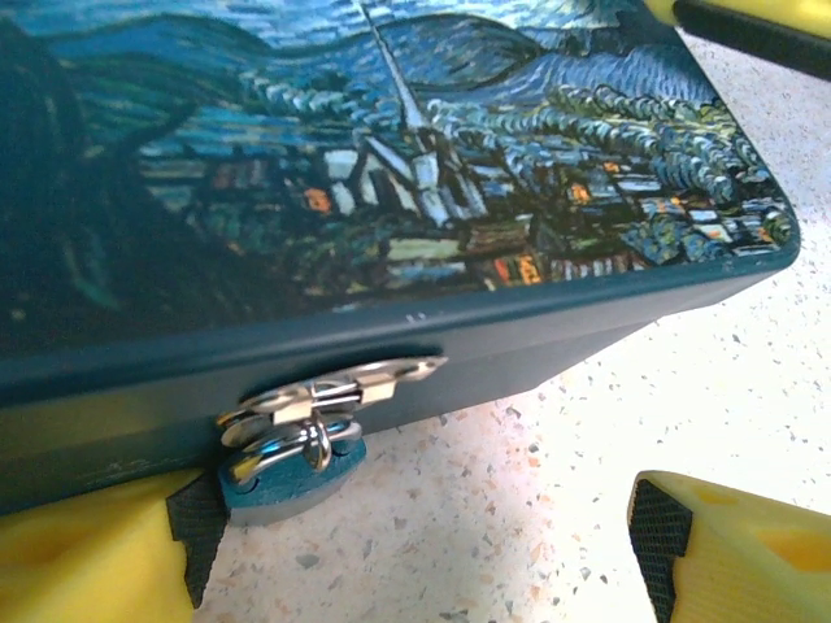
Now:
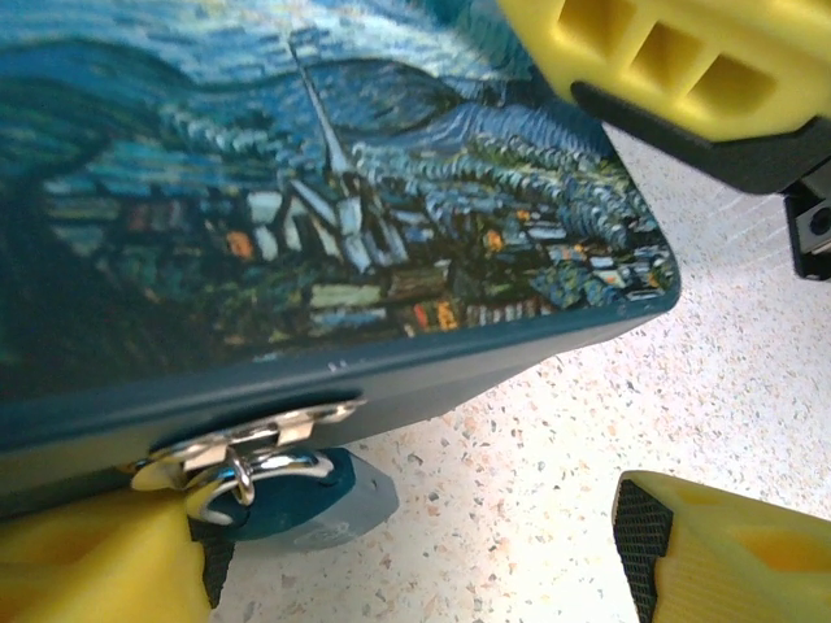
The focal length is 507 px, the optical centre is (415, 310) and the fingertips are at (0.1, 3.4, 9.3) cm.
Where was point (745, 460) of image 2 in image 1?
out of view
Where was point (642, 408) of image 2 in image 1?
[750, 362]
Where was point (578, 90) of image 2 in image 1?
[681, 7]
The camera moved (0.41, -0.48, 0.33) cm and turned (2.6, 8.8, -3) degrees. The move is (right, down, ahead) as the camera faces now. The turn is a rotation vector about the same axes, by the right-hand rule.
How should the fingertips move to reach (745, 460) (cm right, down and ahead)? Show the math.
In image 1: out of view, so can't triangulate
Depth by eye ≈ 22.4 cm
Right of the camera ≈ 14.8 cm
Down from the camera ≈ 6.7 cm
Offset = (right, down, depth) - fingertips = (14.8, 6.7, 22.4) - (0.1, 3.4, 9.3) = (14.7, 3.3, 13.1) cm
Between the fingers? no
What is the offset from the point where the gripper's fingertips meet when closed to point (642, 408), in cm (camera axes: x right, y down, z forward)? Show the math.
In image 1: (750, 362)
Lens distortion: small
Without the rotation = (750, 362) rotated by (-2.6, -8.8, 3) degrees = (646, 394)
Shift in y = 394 - 408 = -14 px
Pixels from centre = 394 - 310 = 84 px
Depth = (focal length · move down - pixels from centre · move ahead) / shift = (507 · (-0.48) - 84 · 0.33) / (-14) = (-243.36 - 27.72) / (-14) = -271.08 / (-14) = 19.4 cm
Right of the camera = (x - centre x) · depth / focal length = (642 - 415) · 19.4 / 507 = 8.7 cm
Down from the camera = (y - centre y) · depth / focal length = (408 - 310) · 19.4 / 507 = 3.7 cm
Offset = (right, down, depth) - fingertips = (8.7, 3.7, 19.4) - (0.1, 3.4, 9.3) = (8.6, 0.3, 10.1) cm
Between the fingers? no
